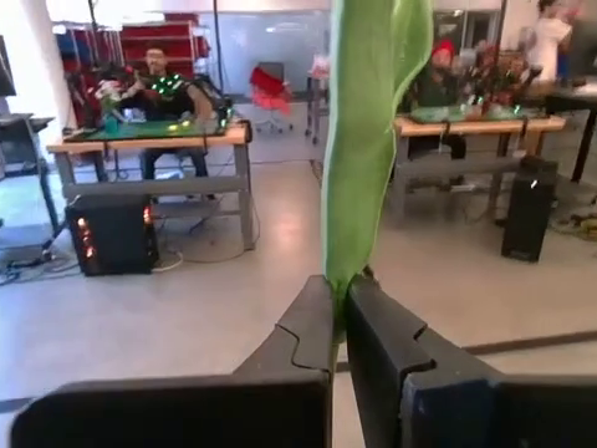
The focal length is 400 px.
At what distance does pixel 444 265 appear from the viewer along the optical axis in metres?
2.762

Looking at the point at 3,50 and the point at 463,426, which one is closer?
the point at 463,426

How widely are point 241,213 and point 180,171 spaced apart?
0.562m

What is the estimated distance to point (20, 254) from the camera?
9.682 feet

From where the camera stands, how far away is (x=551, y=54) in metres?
3.567

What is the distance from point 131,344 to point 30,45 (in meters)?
3.571

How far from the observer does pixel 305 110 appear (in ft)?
17.770

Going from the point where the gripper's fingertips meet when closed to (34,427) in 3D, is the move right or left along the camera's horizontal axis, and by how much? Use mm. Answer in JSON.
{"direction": "left", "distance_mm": 36}

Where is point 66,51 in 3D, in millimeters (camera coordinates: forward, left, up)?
(4332, 2470, 1836)

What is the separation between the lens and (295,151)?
18.068ft

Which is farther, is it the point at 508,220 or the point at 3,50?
the point at 508,220

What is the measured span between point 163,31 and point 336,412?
13.879 ft

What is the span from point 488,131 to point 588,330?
5.010 feet

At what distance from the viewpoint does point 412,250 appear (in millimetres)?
2992

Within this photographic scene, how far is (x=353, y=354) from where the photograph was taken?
3.51 inches

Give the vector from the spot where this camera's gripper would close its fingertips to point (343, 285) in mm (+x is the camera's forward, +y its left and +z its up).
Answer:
(-10, 3, 3)

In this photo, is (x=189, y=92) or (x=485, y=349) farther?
(x=189, y=92)

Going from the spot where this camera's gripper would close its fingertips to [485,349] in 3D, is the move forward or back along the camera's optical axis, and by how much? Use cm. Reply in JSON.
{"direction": "forward", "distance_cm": 187.6}

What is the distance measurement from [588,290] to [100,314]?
2943 millimetres

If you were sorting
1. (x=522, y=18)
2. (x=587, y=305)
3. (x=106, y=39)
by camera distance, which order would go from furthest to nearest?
(x=106, y=39), (x=522, y=18), (x=587, y=305)

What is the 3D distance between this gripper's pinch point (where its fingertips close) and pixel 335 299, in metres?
0.016

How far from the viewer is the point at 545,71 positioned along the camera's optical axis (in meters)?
3.618

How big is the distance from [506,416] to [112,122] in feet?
10.321

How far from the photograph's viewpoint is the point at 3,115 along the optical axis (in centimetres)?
263.8

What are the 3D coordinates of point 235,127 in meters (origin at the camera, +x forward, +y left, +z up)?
(2.879, 0.443, 0.685)

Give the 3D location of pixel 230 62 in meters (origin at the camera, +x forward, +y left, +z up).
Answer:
(4.926, 0.822, 1.963)

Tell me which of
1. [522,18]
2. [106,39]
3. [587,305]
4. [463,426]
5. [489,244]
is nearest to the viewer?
[463,426]
